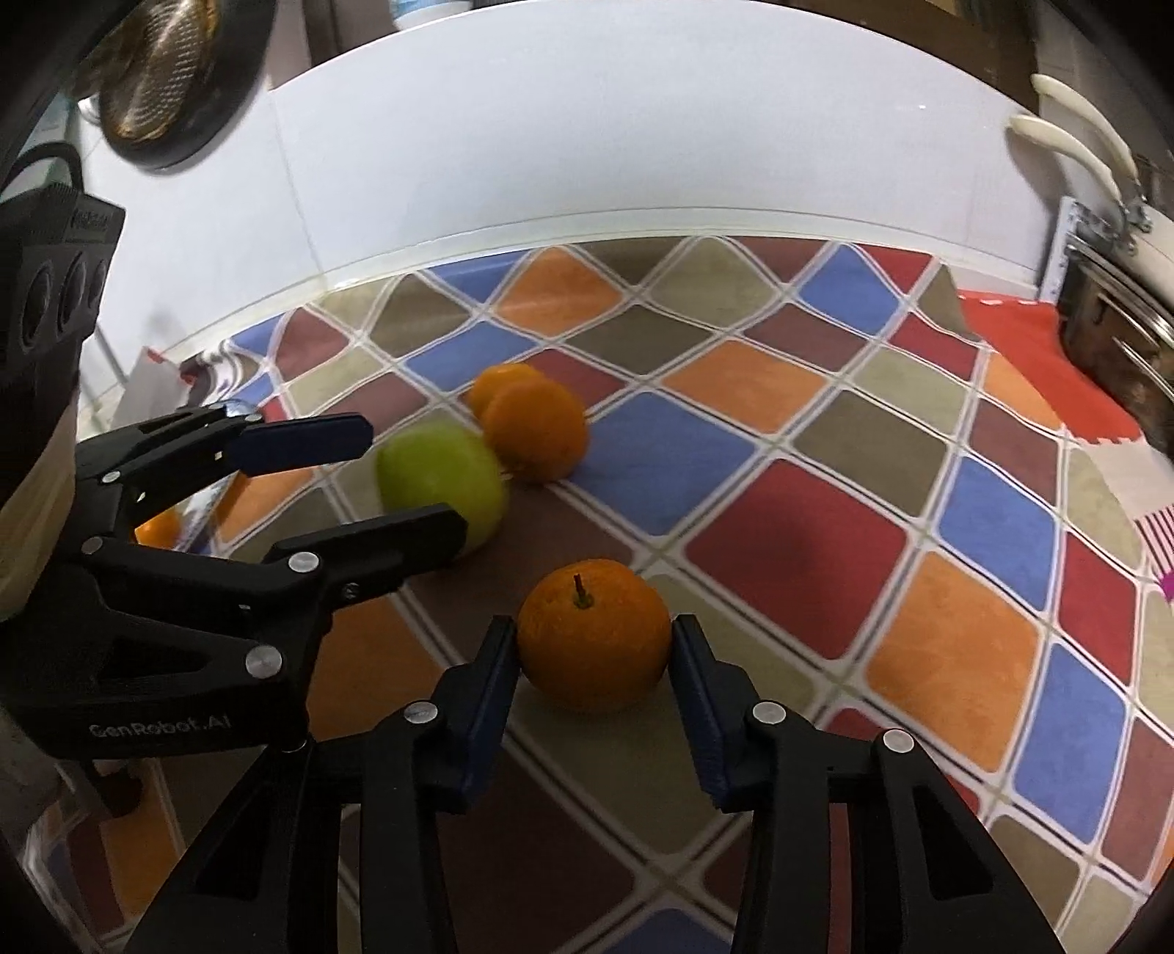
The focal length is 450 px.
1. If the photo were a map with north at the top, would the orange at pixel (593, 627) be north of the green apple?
no
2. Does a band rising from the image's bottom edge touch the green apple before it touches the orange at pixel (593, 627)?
no
